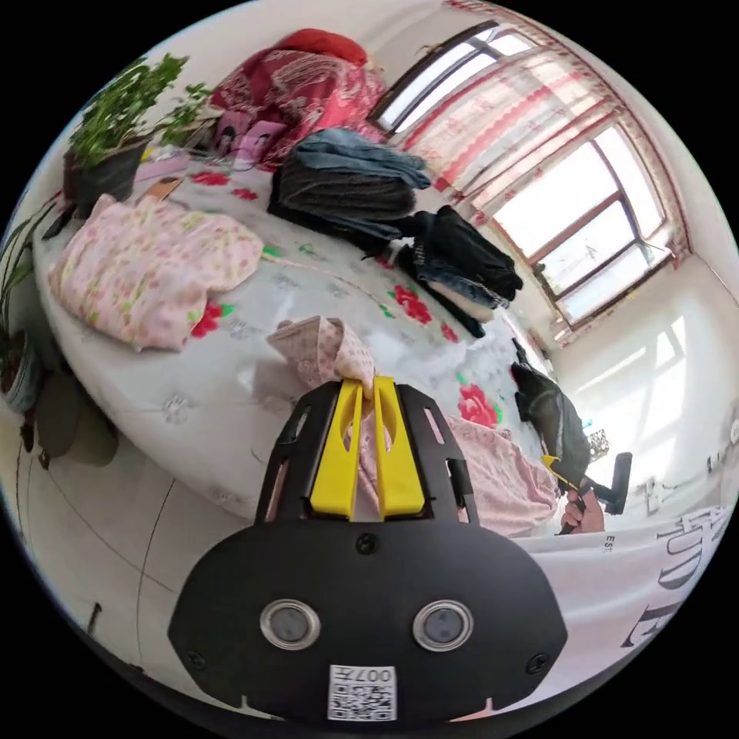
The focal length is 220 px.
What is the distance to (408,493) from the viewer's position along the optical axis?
0.065 m

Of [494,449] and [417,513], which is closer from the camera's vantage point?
[417,513]

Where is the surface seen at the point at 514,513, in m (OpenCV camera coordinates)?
(0.404, 0.387, 0.463)

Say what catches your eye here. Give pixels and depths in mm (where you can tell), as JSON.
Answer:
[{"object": "pink floral pants", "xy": [330, 350]}, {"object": "flowered bed sheet", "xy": [231, 386], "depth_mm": 269}]

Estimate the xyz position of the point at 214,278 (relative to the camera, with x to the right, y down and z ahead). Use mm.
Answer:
(-241, -150, 257)

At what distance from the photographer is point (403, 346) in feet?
1.791

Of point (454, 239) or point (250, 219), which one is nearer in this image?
point (250, 219)

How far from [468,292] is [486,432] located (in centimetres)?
51.7

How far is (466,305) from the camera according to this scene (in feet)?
2.654

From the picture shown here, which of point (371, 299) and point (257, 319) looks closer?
point (257, 319)

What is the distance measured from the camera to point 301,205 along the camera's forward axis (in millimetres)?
492

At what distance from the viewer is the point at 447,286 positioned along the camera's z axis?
740mm

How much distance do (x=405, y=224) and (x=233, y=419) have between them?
75.0 cm

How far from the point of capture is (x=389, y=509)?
0.061 m

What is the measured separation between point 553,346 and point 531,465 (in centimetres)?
255.3

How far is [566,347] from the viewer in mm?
2143

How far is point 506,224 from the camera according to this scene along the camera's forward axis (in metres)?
1.671

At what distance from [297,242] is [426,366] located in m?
0.484
